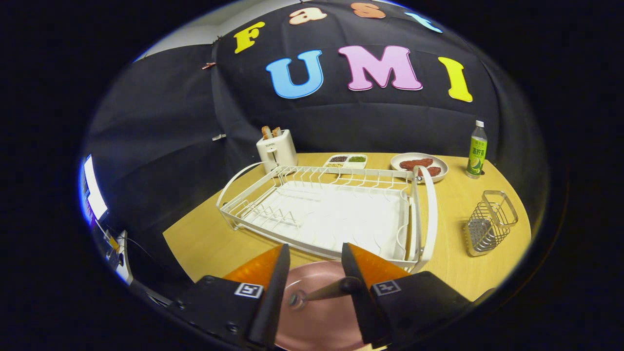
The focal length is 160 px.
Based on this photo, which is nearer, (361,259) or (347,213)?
(361,259)

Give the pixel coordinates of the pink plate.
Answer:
(321, 317)

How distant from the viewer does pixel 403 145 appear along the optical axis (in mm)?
642

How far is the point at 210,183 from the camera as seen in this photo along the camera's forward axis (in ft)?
2.789

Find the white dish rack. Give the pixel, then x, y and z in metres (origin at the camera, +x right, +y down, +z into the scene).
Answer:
[326,214], at (0.024, 0.086, 0.356)

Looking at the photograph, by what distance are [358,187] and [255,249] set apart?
0.307 metres

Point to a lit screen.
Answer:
(94,187)

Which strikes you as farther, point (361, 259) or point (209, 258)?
point (209, 258)

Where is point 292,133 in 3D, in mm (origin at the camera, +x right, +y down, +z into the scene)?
(-123, -288, 793)

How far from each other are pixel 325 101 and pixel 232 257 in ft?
2.467

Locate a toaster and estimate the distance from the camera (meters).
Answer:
(277,148), 0.537 meters

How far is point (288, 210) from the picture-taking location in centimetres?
39.7

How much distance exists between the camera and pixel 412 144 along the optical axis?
2.044 ft

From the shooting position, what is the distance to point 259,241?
12.34 inches

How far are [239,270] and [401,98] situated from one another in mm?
783

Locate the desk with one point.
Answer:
(453,204)

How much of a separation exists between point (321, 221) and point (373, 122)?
0.558 metres

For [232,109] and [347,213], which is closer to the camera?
[347,213]

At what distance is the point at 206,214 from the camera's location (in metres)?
0.466

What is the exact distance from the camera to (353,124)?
672 millimetres

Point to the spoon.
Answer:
[319, 291]

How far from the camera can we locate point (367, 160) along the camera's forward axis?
60.7 cm

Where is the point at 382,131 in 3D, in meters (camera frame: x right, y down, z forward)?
(0.300, -0.259, 0.645)
